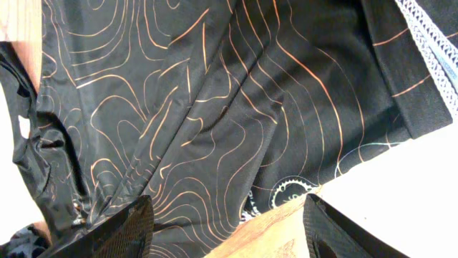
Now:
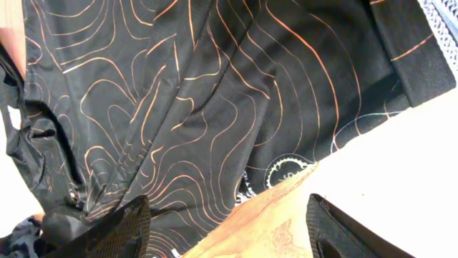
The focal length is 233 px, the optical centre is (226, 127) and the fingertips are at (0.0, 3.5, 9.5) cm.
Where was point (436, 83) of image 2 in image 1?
[434, 119]
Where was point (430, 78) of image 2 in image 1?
[428, 114]
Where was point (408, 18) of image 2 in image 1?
[408, 60]
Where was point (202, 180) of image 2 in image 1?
[208, 197]
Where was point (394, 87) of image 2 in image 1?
[395, 120]
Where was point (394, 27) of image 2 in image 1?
[395, 67]
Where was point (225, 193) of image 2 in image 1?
[230, 211]
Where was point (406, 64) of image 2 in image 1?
[406, 100]
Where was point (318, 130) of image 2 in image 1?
[323, 155]
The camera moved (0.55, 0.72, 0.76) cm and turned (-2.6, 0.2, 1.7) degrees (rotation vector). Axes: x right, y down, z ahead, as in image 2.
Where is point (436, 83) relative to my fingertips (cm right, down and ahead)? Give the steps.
Same point in image 1: (434, 119)
Lens distortion: small
With the camera's turn undone = (434, 119) rotated by (2.6, -0.2, -1.7) degrees = (433, 102)
Shift in y = 102 − 83 = 19 px
Pixels from centre = 102 − 127 = -25 px
Depth = (focal length × move down − pixels from centre × move ahead) / shift = (233 × 0.72 − (-25) × 0.76) / 19 = (167.76 − (-19)) / 19 = 186.76 / 19 = 9.8 cm
Right of the camera = (x − centre x) × depth / focal length = (436 − 226) × 9.8 / 233 = 8.8 cm
Down from the camera = (y − centre y) × depth / focal length = (83 − 127) × 9.8 / 233 = -1.9 cm
Offset = (right, down, depth) − fingertips = (8.8, -1.9, 9.8) − (0.0, 3.5, 9.5) = (8.8, -5.4, 0.3) cm
Would closing now pinch that exact spot? no
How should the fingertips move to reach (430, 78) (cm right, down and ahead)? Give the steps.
Same point in image 1: (428, 114)
Lens distortion: small
With the camera's turn undone = (428, 114) rotated by (2.6, -0.2, -1.7) degrees = (427, 97)
Shift in y = 97 − 78 = 19 px
Pixels from centre = 97 − 127 = -30 px
Depth = (focal length × move down − pixels from centre × move ahead) / shift = (233 × 0.72 − (-30) × 0.76) / 19 = (167.76 − (-22.8)) / 19 = 190.56 / 19 = 10.0 cm
Right of the camera = (x − centre x) × depth / focal length = (430 − 226) × 10.0 / 233 = 8.8 cm
Down from the camera = (y − centre y) × depth / focal length = (78 − 127) × 10.0 / 233 = -2.1 cm
Offset = (right, down, depth) − fingertips = (8.8, -2.1, 10.0) − (0.0, 3.5, 9.5) = (8.8, -5.6, 0.5) cm
Would closing now pinch that exact spot? no
